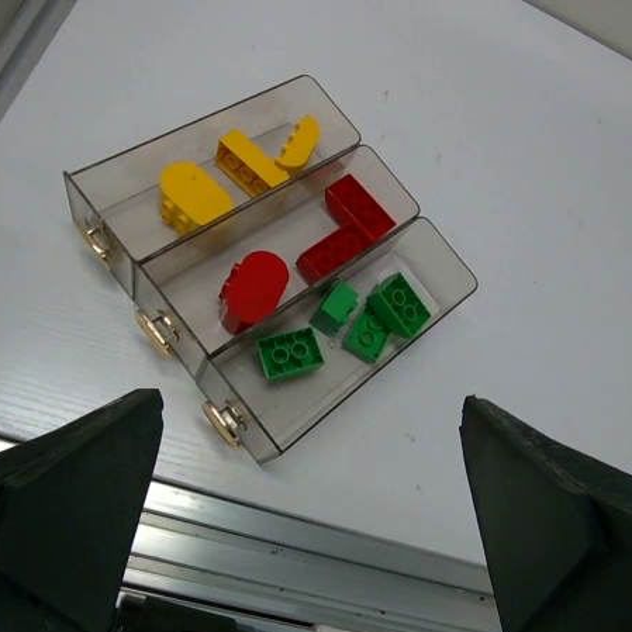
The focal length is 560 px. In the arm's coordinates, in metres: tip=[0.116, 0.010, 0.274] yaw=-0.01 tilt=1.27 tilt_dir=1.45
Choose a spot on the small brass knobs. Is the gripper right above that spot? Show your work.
Small brass knobs: pixel (159, 331)
Going straight down, the gripper lands at: (193, 497)
Offset right in the image: about -0.038 m
Offset up in the image: about 0.106 m
Image right, in the arm's axes = (cos(yaw), sin(yaw)) = (cos(-0.01), sin(-0.01)) = (1.000, -0.010)
Image up, in the arm's axes = (-sin(yaw), cos(yaw)) = (0.010, 1.000)
Move = offset right * image right + offset up * image up = -0.038 * (1.000, -0.010) + 0.106 * (0.010, 1.000) = (-0.037, 0.106) m
New position = tip + move = (0.116, 0.010) + (-0.037, 0.106) = (0.079, 0.116) m
Length of the move = sqrt((-0.037)^2 + 0.106^2) = 0.112 m
Lined up (within 0.02 m)? 0.112 >= 0.02, so no
